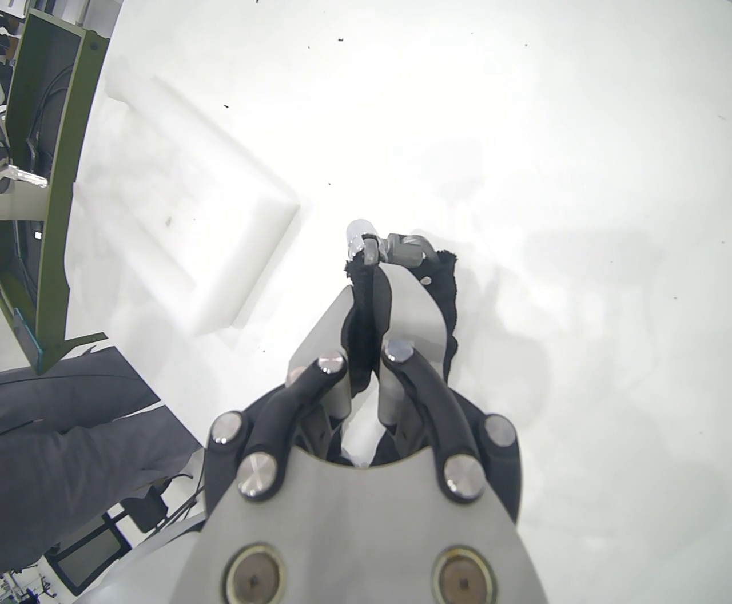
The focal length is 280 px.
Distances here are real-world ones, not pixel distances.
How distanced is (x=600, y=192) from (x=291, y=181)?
0.743 feet

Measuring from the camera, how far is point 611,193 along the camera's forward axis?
15.9cm

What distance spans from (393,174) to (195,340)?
29.1cm

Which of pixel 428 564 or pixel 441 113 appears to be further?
pixel 441 113

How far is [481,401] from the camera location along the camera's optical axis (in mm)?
206

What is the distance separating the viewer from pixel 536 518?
200 millimetres

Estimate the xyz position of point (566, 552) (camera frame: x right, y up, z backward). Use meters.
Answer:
(0.156, -0.203, -0.192)

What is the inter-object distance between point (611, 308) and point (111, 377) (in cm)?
101.0

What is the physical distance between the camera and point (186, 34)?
263 mm

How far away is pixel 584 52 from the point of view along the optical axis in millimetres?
153

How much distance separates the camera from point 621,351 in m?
0.17

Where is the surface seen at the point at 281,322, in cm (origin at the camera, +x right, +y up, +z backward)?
(-8.2, -3.1, -26.8)

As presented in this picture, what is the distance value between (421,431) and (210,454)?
0.05 metres

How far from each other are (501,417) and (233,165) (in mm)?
245

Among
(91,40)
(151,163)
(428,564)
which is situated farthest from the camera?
(91,40)

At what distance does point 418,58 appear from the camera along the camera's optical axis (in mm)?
190

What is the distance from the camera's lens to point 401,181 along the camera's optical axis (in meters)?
0.21

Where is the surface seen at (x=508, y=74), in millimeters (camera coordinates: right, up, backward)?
(93, 142, -171)

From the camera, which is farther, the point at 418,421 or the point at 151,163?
the point at 151,163

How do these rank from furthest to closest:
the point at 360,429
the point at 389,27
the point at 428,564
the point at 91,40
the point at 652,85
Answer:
the point at 91,40
the point at 360,429
the point at 389,27
the point at 652,85
the point at 428,564

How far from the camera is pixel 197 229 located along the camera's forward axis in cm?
27.4

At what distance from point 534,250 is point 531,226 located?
0.02 metres

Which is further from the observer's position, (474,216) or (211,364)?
(211,364)
